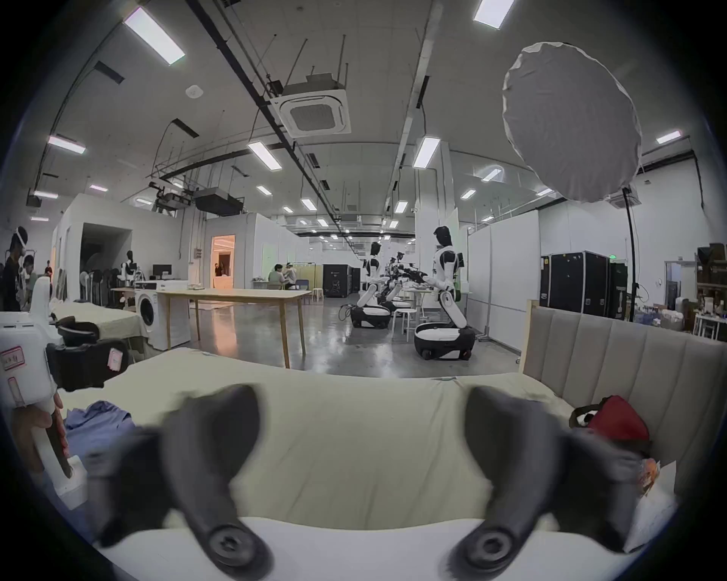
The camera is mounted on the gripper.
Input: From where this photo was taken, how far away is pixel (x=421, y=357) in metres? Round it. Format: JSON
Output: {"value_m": 2.4}
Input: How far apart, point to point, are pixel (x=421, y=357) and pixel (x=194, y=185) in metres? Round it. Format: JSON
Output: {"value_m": 8.5}
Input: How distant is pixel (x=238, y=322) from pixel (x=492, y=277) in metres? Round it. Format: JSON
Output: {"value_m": 4.7}
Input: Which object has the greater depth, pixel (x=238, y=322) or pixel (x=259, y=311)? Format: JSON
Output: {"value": "pixel (x=259, y=311)"}
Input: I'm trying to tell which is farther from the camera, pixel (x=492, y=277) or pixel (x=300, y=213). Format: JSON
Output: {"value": "pixel (x=300, y=213)"}
